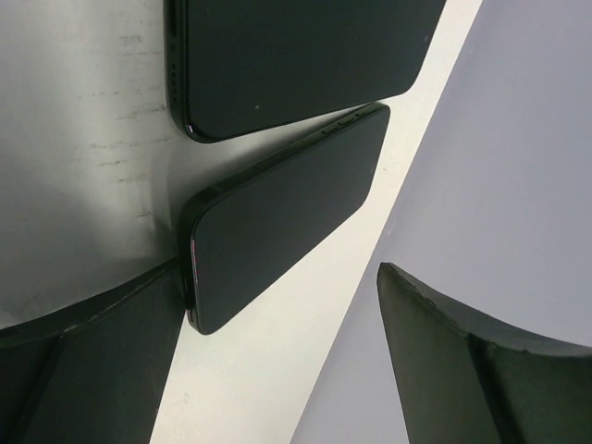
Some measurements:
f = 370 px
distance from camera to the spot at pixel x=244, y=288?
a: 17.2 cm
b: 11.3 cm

a

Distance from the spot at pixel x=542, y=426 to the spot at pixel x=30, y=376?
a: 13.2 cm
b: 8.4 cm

b

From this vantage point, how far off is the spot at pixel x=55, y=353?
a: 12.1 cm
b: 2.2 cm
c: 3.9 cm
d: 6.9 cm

d

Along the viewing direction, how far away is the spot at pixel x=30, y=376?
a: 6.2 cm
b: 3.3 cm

a

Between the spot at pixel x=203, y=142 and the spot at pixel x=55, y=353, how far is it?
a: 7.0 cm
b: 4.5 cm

a

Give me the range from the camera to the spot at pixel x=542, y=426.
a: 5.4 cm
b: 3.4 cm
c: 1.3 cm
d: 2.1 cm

a

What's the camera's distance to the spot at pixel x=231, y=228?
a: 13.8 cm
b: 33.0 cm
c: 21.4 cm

a

